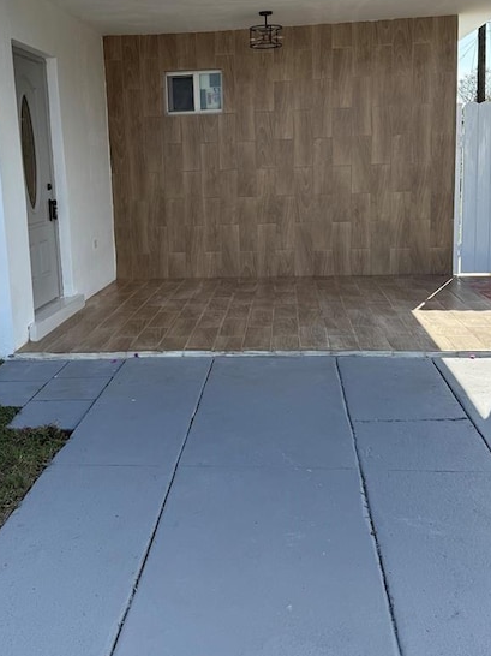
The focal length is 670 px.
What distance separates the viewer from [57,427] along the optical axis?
11.7 feet

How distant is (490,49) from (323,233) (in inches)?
553

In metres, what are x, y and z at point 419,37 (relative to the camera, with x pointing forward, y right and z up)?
(6.79, 1.81, 3.01)

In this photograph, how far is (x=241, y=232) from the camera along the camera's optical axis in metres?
7.35

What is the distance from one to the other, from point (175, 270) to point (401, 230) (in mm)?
2513

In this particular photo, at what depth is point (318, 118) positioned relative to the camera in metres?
7.02

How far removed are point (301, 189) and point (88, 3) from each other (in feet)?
9.57

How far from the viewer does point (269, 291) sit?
6608mm

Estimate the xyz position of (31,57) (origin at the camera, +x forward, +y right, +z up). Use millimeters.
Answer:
(5361, -1804, 2284)

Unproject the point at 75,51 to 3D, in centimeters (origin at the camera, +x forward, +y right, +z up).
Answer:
(607, -162, 264)

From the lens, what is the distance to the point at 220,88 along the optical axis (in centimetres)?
704

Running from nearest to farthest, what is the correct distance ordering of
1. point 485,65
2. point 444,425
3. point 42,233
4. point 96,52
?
1. point 444,425
2. point 42,233
3. point 96,52
4. point 485,65

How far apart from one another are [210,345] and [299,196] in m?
2.98

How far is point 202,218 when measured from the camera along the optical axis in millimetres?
7334

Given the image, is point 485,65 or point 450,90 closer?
point 450,90

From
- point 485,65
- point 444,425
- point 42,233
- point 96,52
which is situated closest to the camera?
point 444,425

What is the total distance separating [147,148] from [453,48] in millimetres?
3376

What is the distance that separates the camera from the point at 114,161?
7.27 m

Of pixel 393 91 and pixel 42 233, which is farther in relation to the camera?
pixel 393 91

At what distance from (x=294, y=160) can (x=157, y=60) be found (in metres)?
1.85

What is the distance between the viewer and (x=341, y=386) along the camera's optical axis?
4.01 m

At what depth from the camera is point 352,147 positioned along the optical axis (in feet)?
23.2

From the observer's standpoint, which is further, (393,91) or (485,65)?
(485,65)
